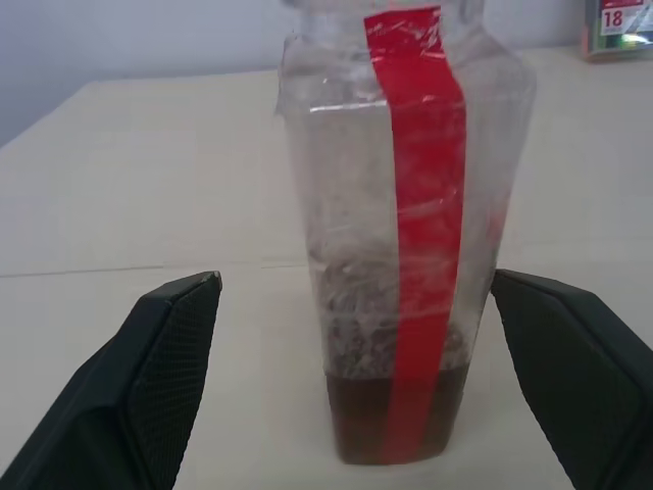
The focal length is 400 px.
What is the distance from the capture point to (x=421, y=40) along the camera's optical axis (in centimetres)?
7.2

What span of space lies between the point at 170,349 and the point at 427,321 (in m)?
0.062

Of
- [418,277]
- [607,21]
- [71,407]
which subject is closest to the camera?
[71,407]

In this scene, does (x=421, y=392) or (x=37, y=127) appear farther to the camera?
(x=37, y=127)

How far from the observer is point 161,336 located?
67mm

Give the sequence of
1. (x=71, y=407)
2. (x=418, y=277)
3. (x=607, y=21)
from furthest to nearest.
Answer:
1. (x=607, y=21)
2. (x=418, y=277)
3. (x=71, y=407)

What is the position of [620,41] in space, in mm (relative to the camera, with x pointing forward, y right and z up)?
(434, 321, 226)

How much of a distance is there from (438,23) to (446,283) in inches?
1.91

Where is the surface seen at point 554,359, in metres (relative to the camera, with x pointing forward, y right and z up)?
(0.074, 0.042, -0.021)

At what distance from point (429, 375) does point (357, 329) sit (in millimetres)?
26

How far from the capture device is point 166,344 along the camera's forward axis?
6.8cm

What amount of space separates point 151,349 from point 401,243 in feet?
0.172

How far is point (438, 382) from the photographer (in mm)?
114

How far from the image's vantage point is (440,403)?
0.397ft

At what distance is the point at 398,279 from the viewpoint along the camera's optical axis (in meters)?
0.097

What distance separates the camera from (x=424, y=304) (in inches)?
3.73

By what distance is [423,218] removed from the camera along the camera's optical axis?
0.076m

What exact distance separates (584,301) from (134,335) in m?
0.079

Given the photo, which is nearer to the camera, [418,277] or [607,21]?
[418,277]

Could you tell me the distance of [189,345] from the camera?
7.9 centimetres

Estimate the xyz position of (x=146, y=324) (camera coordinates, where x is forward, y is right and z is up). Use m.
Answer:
(0.068, -0.031, -0.013)

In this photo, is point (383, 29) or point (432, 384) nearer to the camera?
point (383, 29)

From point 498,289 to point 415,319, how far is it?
0.069 feet
